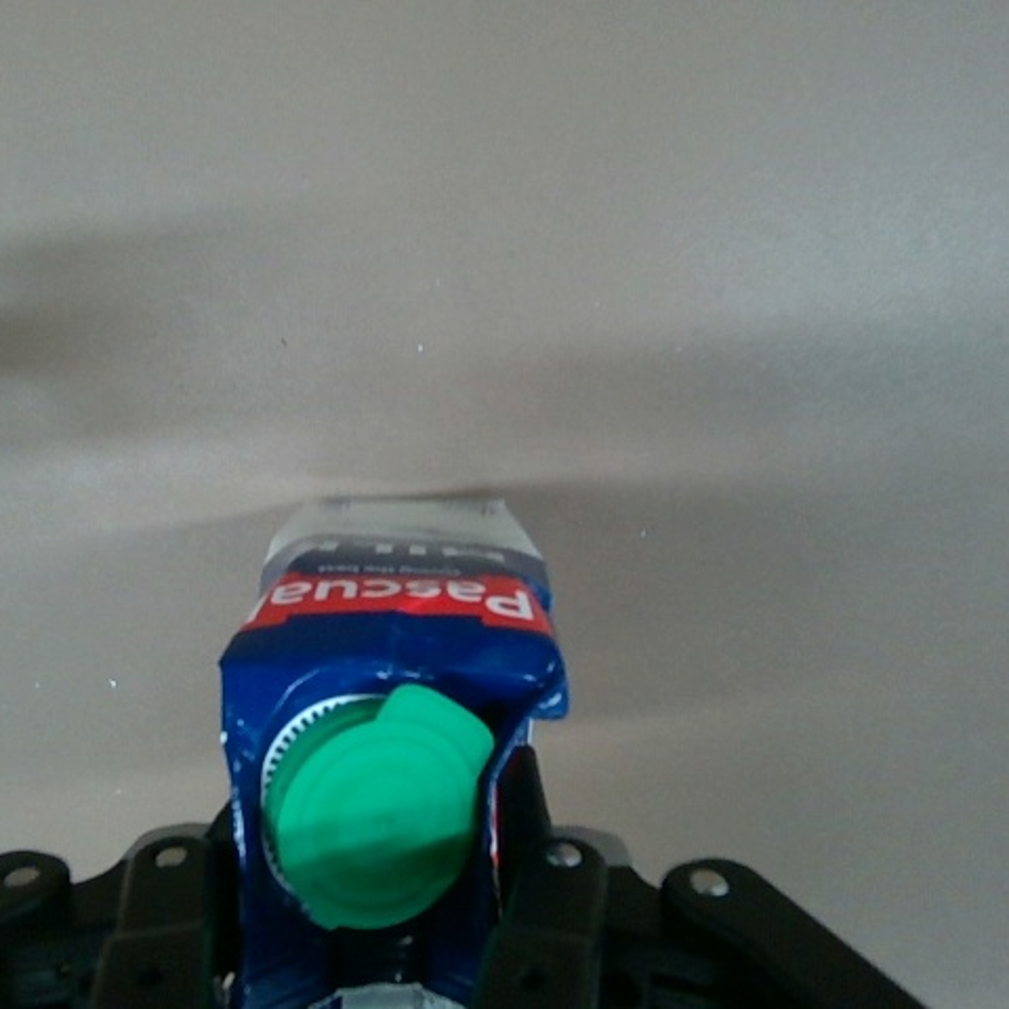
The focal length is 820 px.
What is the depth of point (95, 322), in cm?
29.4
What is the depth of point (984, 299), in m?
0.297
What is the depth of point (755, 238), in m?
0.292
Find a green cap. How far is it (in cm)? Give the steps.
Location: (377, 810)
Opposite edges: (374, 698), (383, 929)
Apparent span = √((383 − 374)² + (929 − 698)²) = 231 px
Actual span ≈ 3.1 cm
Depth = focal length × actual span / apparent span = 820 × 3.1 / 231 = 11.0 cm
